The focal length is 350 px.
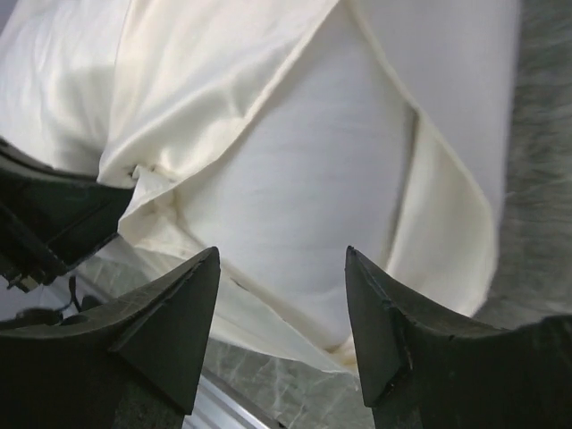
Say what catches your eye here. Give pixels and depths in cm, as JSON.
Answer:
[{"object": "white pillow", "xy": [314, 179], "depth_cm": 19.4}]

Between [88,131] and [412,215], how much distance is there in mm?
244

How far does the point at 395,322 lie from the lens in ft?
0.25

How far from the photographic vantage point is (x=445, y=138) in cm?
19.2

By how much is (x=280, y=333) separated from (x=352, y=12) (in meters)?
0.19

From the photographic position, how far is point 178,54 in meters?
0.21

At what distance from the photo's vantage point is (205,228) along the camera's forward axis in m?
0.21

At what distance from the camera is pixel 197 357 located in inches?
4.60

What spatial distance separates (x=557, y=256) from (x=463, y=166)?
0.360 feet

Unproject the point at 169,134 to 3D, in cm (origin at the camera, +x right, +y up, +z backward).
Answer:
(-7.3, 4.6, -20.7)

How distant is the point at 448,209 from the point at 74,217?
243mm

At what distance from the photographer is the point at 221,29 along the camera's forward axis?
198 mm

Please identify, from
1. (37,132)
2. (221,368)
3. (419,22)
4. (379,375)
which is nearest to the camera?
(379,375)

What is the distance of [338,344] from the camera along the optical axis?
8.50 inches

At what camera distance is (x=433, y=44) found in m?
0.19

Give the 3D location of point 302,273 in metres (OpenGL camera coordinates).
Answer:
(0.005, -0.035, -0.205)

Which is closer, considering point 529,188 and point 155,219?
point 155,219
